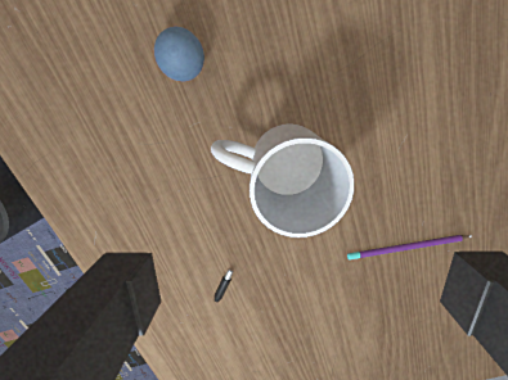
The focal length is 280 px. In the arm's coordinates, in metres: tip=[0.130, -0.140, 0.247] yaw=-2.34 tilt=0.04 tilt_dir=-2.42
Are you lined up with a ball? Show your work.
Ball: at (179, 54)
Spot straight below the gripper: (270, 149)
Error right in the picture ≈ -0.072 m
Error up in the picture ≈ 0.081 m
Picture right, in the arm's axes = (cos(yaw), sin(yaw)) = (cos(-2.34), sin(-2.34)) = (-0.696, -0.718)
Picture up, in the arm's axes = (-sin(yaw), cos(yaw)) = (0.718, -0.696)
Move = error right · picture right + error up · picture up = -0.072 · (-0.696, -0.718) + 0.081 · (0.718, -0.696) = (0.108, -0.005) m
Goal = tip + move = (0.130, -0.140) + (0.108, -0.005) = (0.238, -0.145) m
Length of the move = √(0.108² + (-0.005)²) = 0.108 m
Lined up (within 0.02 m)? 0.108 ≥ 0.02, so no
